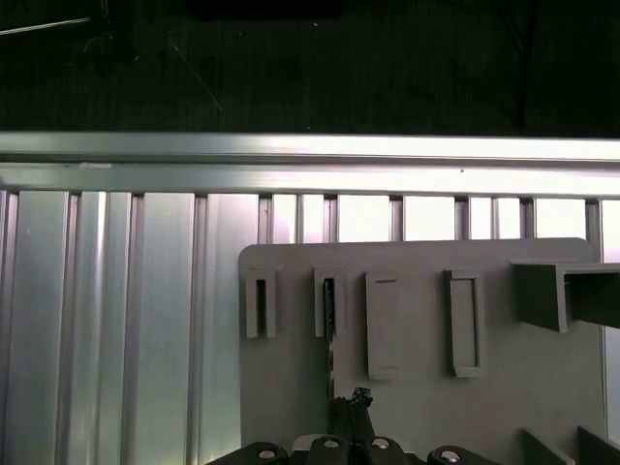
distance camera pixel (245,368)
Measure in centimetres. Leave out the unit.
22.4
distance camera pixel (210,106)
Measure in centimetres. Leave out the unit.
104.2
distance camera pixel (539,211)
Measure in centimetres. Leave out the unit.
23.1
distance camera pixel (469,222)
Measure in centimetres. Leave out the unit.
23.1
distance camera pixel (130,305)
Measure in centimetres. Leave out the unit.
22.9
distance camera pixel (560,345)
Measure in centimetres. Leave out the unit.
22.2
